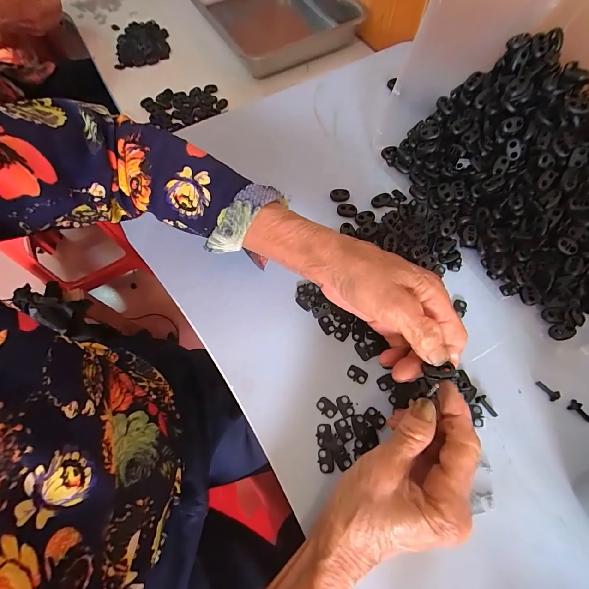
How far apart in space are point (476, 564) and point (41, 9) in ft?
2.899

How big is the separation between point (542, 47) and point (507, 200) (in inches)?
5.87

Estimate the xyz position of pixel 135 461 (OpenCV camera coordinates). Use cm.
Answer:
(-15.5, 16.3, 30.9)

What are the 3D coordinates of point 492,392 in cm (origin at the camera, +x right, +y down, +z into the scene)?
(17.7, 8.8, 28.3)

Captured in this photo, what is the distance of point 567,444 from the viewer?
264 millimetres

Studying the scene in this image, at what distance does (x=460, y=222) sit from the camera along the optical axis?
32.3cm

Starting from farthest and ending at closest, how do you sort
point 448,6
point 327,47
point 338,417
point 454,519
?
1. point 327,47
2. point 448,6
3. point 338,417
4. point 454,519

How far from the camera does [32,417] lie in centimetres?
20.9

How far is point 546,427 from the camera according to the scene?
27.0 cm

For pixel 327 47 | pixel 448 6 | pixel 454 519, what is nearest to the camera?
pixel 454 519

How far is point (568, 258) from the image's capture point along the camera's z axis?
303 millimetres

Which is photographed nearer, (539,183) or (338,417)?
(338,417)

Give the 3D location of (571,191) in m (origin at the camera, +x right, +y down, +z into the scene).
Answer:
(0.268, -0.100, 0.306)

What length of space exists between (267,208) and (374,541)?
0.762 feet

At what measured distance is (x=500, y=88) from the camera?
32.3 cm

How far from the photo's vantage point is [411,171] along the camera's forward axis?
0.360 meters

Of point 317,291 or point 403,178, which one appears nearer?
point 317,291

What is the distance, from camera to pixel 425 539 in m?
0.188

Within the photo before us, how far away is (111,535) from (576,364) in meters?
0.427

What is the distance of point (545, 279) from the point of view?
301 mm

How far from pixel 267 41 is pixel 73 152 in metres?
0.732

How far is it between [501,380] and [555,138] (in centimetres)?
24.3

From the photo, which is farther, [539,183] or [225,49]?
[225,49]
